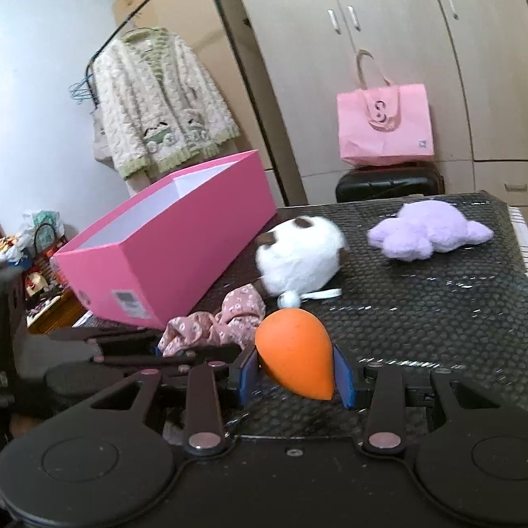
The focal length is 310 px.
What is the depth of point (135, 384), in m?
0.08
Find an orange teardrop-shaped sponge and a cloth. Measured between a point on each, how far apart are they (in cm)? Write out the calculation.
Orange teardrop-shaped sponge: at (294, 352), depth ≈ 12.9 cm
Cloth: at (233, 315), depth ≈ 23.8 cm
Offset in the image plane ≈ 4.8 cm
Depth offset = 23.8 - 12.9 = 10.9 cm
Straight-line distance = √(offset in the image plane² + depth offset²) = √(4.8² + 10.9²) = 11.9 cm
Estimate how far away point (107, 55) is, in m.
0.74
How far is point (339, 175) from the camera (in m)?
1.15
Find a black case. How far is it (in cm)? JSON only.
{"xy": [389, 182], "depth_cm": 88.9}
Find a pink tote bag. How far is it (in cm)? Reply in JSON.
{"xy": [384, 123], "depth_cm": 85.9}
